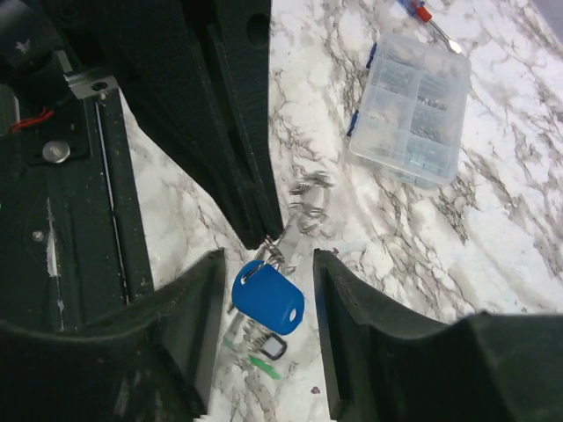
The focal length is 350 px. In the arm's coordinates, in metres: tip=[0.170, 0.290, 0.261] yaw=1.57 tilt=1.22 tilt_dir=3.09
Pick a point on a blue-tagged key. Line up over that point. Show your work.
Blue-tagged key: at (265, 294)
Spot straight below the gripper: (270, 258)
Offset right in the picture ≈ -0.002 m
Offset up in the picture ≈ -0.015 m
Picture right, in the arm's axes = (cos(yaw), sin(yaw)) = (cos(1.57), sin(1.57)) = (0.001, 1.000)
Picture up, in the arm's axes = (-sin(yaw), cos(yaw)) = (-1.000, 0.001)
Move = offset right × picture right + offset up × picture up = -0.002 × (0.001, 1.000) + (-0.015) × (-1.000, 0.001) = (0.015, -0.002) m
Target = tip + move = (0.170, 0.290) + (0.015, -0.002) = (0.185, 0.288) m
Length of the move = √(0.015² + (-0.002)²) = 0.015 m
Lined up to begin with (within 0.02 m)? 0.015 < 0.02, so yes
